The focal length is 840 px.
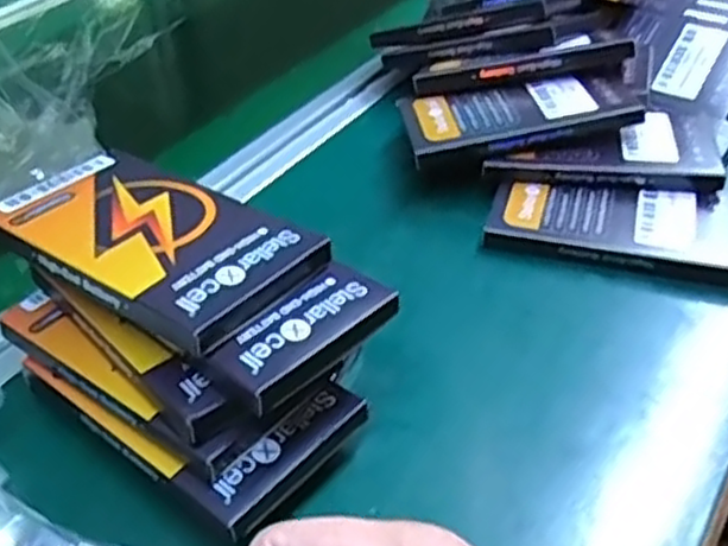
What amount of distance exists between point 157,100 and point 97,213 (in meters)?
0.610

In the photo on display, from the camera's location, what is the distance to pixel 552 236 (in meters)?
0.464

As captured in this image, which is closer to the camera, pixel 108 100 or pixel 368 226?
pixel 368 226

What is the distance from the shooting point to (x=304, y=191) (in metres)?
0.587

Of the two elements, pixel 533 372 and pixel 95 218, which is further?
pixel 533 372

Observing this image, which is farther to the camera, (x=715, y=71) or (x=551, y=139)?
(x=715, y=71)

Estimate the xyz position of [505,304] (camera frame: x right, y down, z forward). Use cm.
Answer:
(7.4, 1.6, 44.2)

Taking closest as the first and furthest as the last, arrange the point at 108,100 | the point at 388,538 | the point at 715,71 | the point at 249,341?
the point at 388,538 → the point at 249,341 → the point at 715,71 → the point at 108,100

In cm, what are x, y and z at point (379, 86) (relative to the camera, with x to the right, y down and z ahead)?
(1.1, -13.5, 60.8)

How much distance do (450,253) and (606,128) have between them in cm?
12.0

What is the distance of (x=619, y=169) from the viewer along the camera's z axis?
493 millimetres

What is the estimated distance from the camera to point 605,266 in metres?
0.454

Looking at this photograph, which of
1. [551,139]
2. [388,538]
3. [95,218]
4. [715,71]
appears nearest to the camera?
[388,538]

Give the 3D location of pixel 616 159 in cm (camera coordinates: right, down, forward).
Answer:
(14.7, -6.6, 49.4)

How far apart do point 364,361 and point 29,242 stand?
160 mm

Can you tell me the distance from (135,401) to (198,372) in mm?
32

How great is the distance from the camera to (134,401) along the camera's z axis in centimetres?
33.2

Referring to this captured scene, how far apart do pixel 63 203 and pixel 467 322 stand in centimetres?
20.1

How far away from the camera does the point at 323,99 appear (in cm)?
63.1

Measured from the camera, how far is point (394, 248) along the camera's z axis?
1.608 ft

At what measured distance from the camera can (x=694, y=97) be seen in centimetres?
56.9

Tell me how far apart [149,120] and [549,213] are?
59.6 centimetres

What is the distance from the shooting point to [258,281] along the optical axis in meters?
0.329
